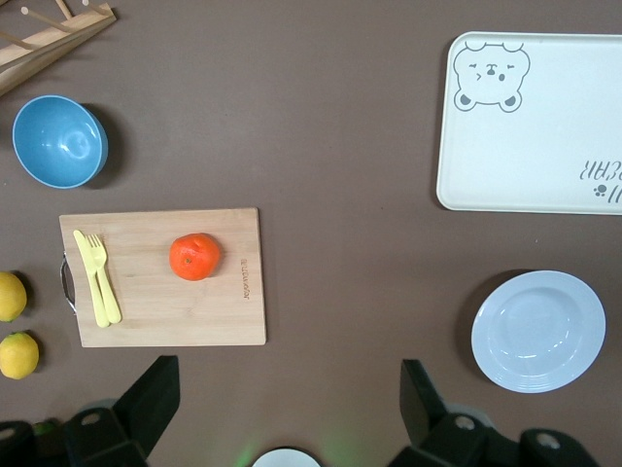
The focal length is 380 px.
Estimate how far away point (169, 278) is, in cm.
63.7
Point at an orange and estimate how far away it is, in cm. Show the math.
Location: (195, 252)
Edge pixels: (169, 257), (220, 257)
Size in the image = 220 − 169 = 51 px
True size ≈ 7.5 cm
Distance = focal length × true size / size in the image = 380 × 7.5 / 51 = 55.9 cm
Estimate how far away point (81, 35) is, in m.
0.56
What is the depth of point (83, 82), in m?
0.59
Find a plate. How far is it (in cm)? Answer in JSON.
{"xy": [538, 326], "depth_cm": 64.8}
